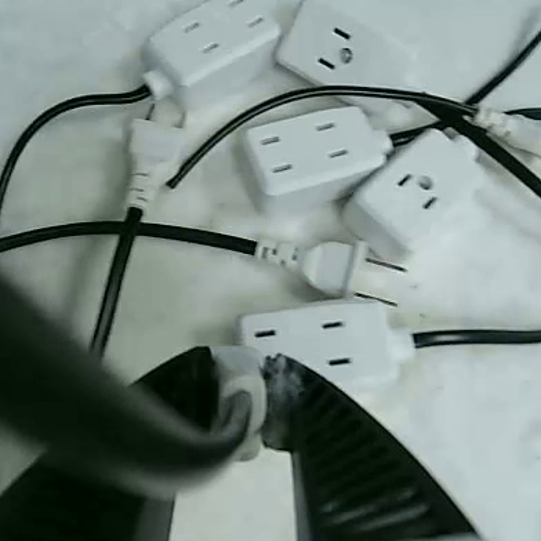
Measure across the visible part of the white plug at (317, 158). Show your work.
Actual size: about 3.3 cm
Edge pixels: (307, 115), (328, 201)
Apparent size = sqrt((328 - 307)^2 + (201 - 115)^2) = 89 px
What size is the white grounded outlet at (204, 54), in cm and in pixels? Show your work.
Actual size: about 5.7 cm
Edge pixels: (149, 86), (270, 17)
Apparent size = sqrt((270 - 149)^2 + (86 - 17)^2) = 139 px
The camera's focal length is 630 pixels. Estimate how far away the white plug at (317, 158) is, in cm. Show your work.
Depth = focal length * actual size / apparent size = 630 * 3.3 / 89 = 23.4 cm
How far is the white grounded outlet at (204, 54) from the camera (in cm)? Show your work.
Depth = focal length * actual size / apparent size = 630 * 5.7 / 139 = 25.8 cm
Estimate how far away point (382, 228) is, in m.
0.233
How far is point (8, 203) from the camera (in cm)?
23.6
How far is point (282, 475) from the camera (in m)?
0.208
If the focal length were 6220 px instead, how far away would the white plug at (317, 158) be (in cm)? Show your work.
Depth = focal length * actual size / apparent size = 6220 * 3.3 / 89 = 230.6 cm
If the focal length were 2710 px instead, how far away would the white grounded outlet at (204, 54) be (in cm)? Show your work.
Depth = focal length * actual size / apparent size = 2710 * 5.7 / 139 = 111.1 cm
